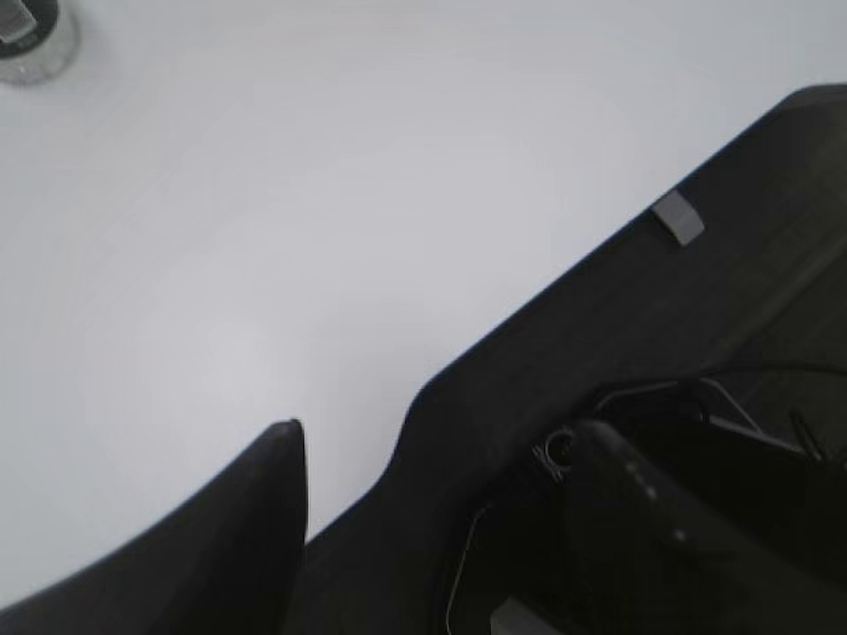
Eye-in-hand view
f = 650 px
Distance from the end of the fingers to the bottle seen at [27, 32], please. In cm, please. Number only.
Answer:
34.9
